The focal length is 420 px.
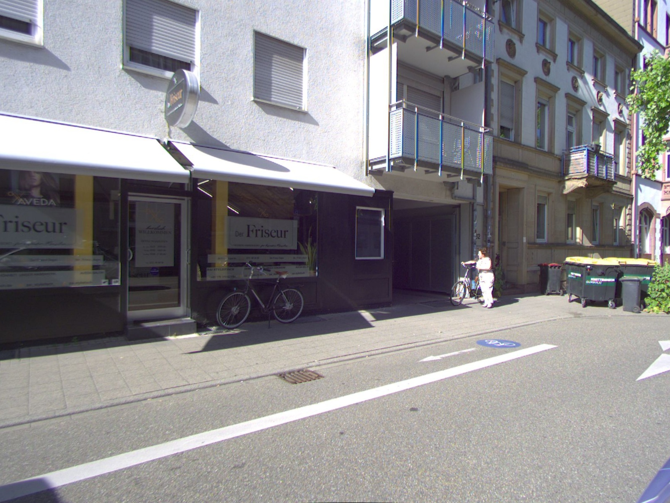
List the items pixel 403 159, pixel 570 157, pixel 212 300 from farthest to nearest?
pixel 570 157 → pixel 403 159 → pixel 212 300

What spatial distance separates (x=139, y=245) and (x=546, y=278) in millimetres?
12388

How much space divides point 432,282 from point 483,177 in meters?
3.55

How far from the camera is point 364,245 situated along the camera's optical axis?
995cm

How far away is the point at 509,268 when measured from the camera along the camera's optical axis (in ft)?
46.7

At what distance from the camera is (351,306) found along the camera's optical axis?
31.4 ft

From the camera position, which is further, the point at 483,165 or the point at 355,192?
the point at 483,165

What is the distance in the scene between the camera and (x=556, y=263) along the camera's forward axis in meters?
13.5

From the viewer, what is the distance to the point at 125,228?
6.89m

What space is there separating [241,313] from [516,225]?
10.3 m

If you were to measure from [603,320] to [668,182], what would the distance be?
18.3 metres

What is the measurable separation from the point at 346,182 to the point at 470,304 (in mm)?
5246

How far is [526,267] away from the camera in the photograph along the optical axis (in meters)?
13.8

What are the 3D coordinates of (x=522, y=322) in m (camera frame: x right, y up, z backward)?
(4.14, -1.50, -9.00)

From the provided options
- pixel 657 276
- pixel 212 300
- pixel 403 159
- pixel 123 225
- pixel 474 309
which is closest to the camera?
pixel 123 225

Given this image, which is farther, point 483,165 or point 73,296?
point 483,165

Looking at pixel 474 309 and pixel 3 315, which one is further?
pixel 474 309

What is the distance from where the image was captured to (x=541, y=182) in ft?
47.1

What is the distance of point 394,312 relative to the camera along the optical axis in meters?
9.52

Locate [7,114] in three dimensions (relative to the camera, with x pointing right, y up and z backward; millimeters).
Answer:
(-4437, 1787, -5829)

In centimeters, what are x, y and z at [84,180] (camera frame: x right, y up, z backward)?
(-389, 107, -663)

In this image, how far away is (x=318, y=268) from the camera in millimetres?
9079

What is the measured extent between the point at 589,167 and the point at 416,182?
797cm
